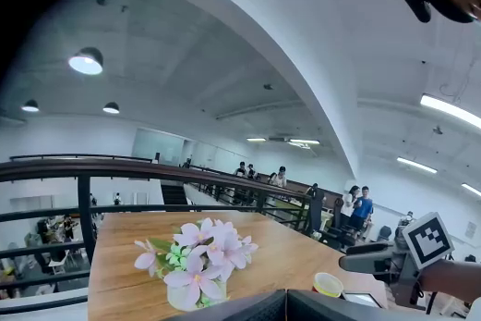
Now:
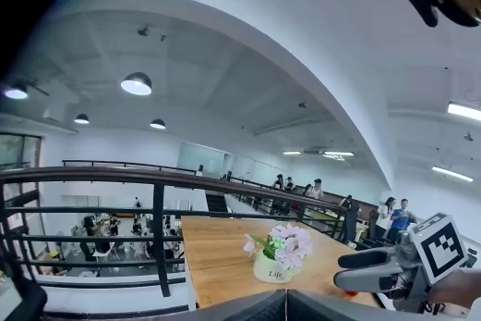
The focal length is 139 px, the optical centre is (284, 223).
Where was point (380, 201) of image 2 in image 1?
[345, 189]
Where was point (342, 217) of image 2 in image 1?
[306, 206]
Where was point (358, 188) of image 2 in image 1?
[323, 176]
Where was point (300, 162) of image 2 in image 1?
[264, 149]
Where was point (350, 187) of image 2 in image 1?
[315, 175]
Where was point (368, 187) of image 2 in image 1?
[333, 176]
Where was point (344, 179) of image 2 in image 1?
[309, 168]
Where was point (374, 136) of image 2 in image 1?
[341, 123]
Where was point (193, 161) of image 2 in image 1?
[149, 149]
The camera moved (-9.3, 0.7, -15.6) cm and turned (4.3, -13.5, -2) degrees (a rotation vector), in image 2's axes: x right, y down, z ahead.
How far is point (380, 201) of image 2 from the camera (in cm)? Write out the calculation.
Match in image 1: (345, 189)
Lens distortion: too large to triangulate
Estimated depth ≈ 448.3 cm
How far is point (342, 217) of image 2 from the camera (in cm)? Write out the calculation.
Match in image 1: (306, 206)
Lens distortion: small
Without the rotation = (306, 206) rotated by (-4.3, 13.5, 2) degrees = (342, 217)
Parallax in x = 342 - 342 = 0 px, too small to triangulate
Estimated depth ≈ 259.7 cm
